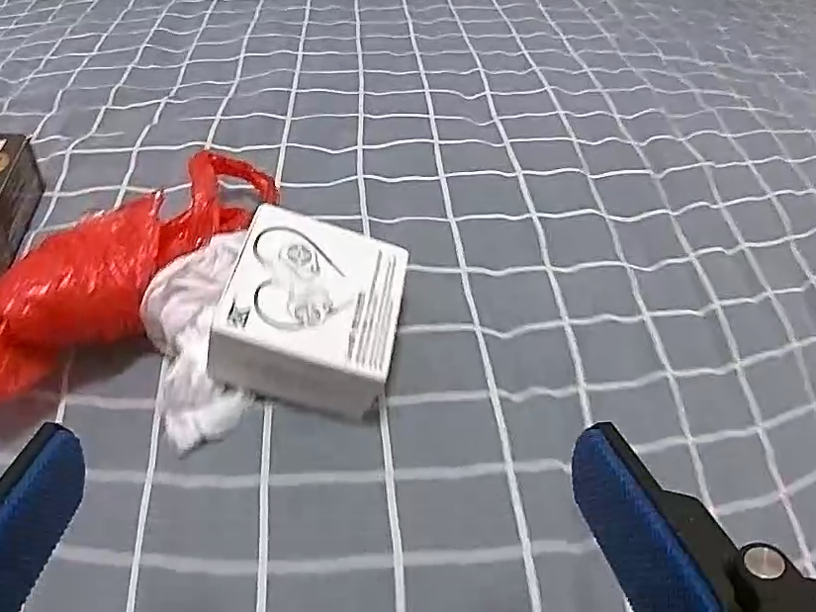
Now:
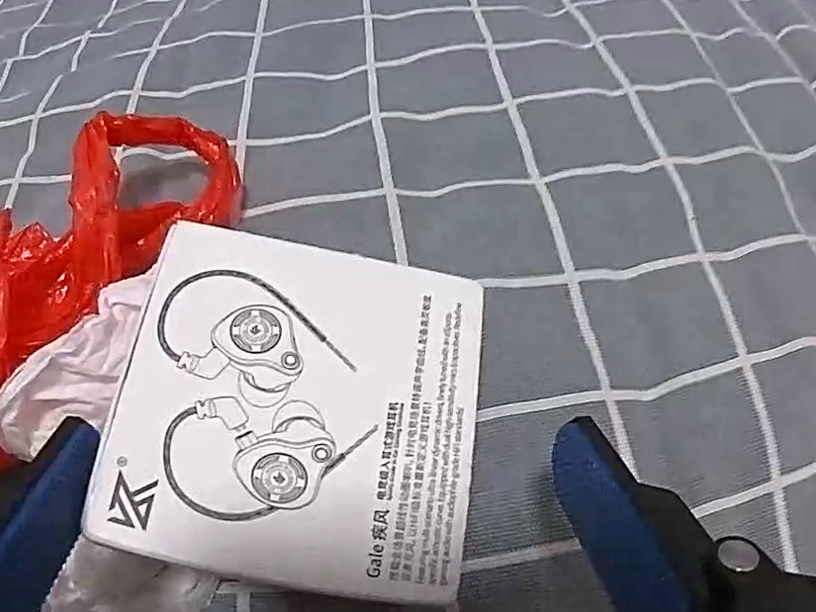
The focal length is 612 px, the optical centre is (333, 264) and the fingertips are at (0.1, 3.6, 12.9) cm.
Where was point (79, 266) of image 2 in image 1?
[194, 228]
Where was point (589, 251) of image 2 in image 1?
[477, 258]
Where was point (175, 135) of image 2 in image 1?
[241, 172]
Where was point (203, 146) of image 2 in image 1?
[257, 181]
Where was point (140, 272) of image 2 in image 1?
[231, 231]
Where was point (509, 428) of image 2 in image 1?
[419, 336]
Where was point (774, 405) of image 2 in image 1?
[584, 348]
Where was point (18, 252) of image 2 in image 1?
[160, 215]
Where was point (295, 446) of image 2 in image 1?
[314, 303]
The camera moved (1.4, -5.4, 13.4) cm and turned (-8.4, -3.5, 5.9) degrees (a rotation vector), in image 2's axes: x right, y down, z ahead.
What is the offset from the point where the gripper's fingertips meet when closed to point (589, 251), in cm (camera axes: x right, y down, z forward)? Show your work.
In image 1: (477, 258)
Lens distortion: small
With the camera's turn undone = (477, 258) rotated by (8.4, 3.5, -5.9) degrees = (513, 149)
Disparity in y = 149 - 251 = -102 px
Pixels from centre = 149 - 264 = -115 px
Depth = (focal length · move down - pixels from centre · move ahead) / disparity = (612 · (-5.4) - (-115) · 13.4) / (-102) = (-3304.8 - (-1541)) / (-102) = -1763.8 / (-102) = 17.3 cm
Right of the camera ≈ 7.7 cm
Down from the camera ≈ -0.4 cm
From the fingertips = (right, down, depth) - fingertips = (7.7, -0.4, 17.3) - (0.1, 3.6, 12.9) = (7.6, -4.0, 4.4) cm
Between the fingers? no
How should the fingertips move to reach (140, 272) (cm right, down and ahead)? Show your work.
In image 1: (231, 231)
Lens distortion: small
With the camera's turn undone = (231, 231) rotated by (8.4, 3.5, -5.9) degrees = (260, 149)
Disparity in y = 149 - 272 = -123 px
Pixels from centre = 149 - 264 = -115 px
Depth = (focal length · move down - pixels from centre · move ahead) / disparity = (612 · (-5.4) - (-115) · 13.4) / (-123) = (-3304.8 - (-1541)) / (-123) = -1763.8 / (-123) = 14.3 cm
Right of the camera ≈ -4.7 cm
Down from the camera ≈ 0.2 cm
From the fingertips = (right, down, depth) - fingertips = (-4.7, 0.2, 14.3) - (0.1, 3.6, 12.9) = (-4.8, -3.4, 1.4) cm
Between the fingers? no
